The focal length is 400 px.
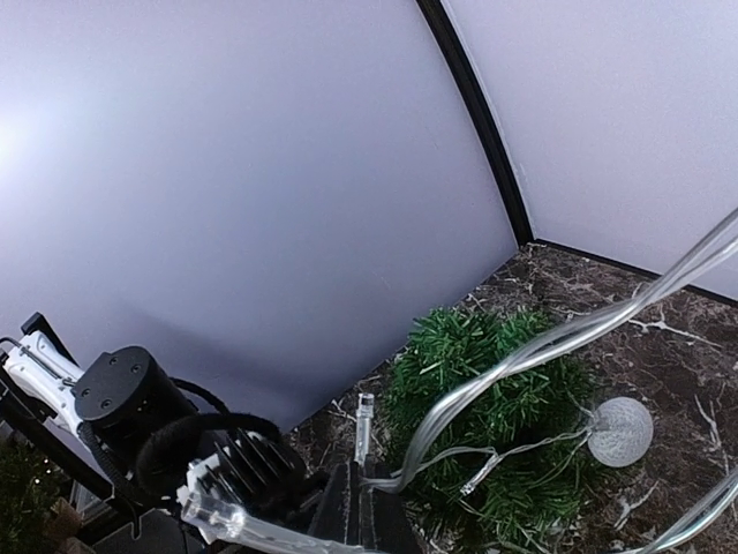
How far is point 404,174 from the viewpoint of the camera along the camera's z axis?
0.68 m

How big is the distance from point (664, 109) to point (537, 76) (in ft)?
0.73

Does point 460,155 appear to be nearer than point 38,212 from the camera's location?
No

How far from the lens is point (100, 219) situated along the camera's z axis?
19.42 inches

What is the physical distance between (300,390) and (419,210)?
399 millimetres

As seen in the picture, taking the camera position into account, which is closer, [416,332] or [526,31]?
[416,332]

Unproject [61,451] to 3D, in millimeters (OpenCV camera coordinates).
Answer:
(-533, 312, 522)

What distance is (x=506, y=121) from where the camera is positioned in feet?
2.21

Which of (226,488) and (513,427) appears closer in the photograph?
(226,488)

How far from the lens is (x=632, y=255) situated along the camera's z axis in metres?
0.58

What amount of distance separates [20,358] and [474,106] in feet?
2.63

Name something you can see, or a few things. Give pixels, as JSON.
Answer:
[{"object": "wire", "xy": [459, 399]}]

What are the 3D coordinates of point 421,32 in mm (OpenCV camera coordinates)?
(114, -445, 619)

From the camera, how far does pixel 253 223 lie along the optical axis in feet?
1.95

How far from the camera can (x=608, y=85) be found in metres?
0.44

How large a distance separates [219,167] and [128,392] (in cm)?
45.1

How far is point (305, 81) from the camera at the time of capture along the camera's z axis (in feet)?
1.86

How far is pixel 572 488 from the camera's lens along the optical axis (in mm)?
220
